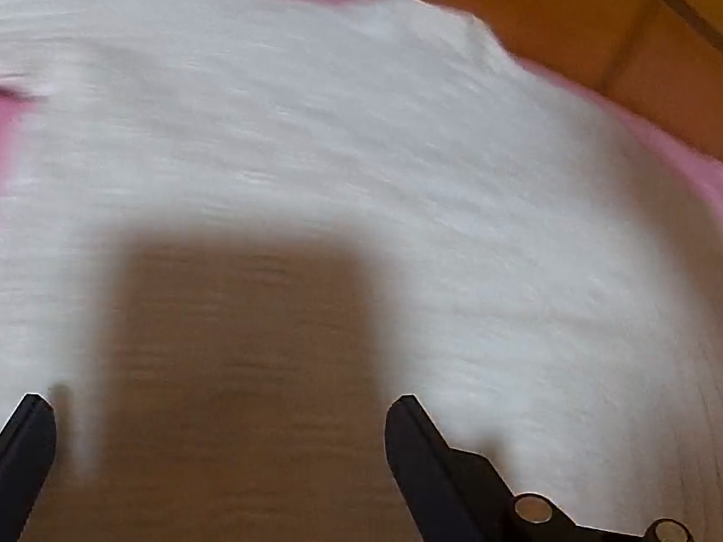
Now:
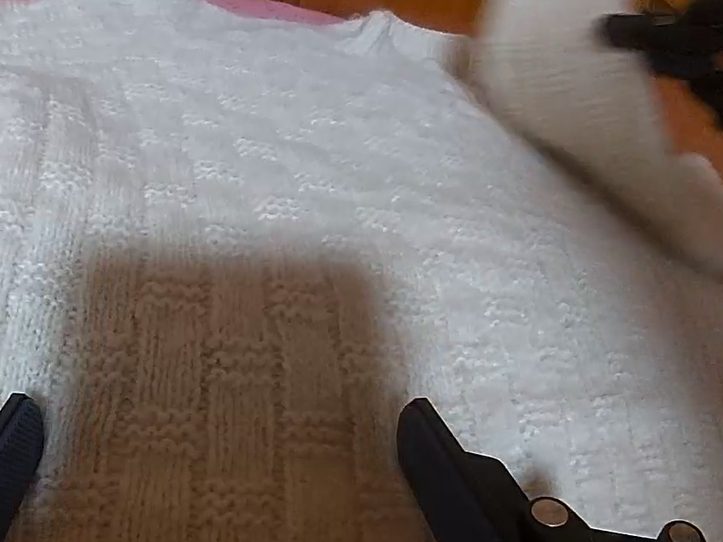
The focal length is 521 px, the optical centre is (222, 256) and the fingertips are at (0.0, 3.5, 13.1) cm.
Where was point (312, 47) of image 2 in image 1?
[335, 27]
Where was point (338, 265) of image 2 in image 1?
[349, 244]
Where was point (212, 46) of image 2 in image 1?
[246, 25]
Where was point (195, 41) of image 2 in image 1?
[231, 19]
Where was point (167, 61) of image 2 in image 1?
[207, 37]
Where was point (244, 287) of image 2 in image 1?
[264, 266]
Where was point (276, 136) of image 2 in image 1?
[299, 106]
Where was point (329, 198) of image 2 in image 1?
[347, 174]
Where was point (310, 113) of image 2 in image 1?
[333, 90]
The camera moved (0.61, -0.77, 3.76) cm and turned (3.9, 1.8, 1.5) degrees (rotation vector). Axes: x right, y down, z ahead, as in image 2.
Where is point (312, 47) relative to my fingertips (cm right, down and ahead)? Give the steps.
In image 1: (335, 27)
Lens distortion: too large to triangulate
Estimated depth ≈ 27.1 cm
Right of the camera ≈ 5.1 cm
Down from the camera ≈ -11.7 cm
From the fingertips = (right, down, depth) − fingertips = (5.1, -11.7, 27.1) − (0.0, 3.5, 13.1) = (5.1, -15.2, 14.0) cm
Would the fingertips close on that exact spot? no
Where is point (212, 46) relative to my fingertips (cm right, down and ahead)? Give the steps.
In image 1: (246, 25)
Lens distortion: too large to triangulate
Estimated depth ≈ 24.3 cm
Right of the camera ≈ -0.5 cm
Down from the camera ≈ -10.4 cm
From the fingertips = (right, down, depth) − fingertips = (-0.5, -10.4, 24.3) − (0.0, 3.5, 13.1) = (-0.5, -13.9, 11.2) cm
Would the fingertips close on that exact spot? no
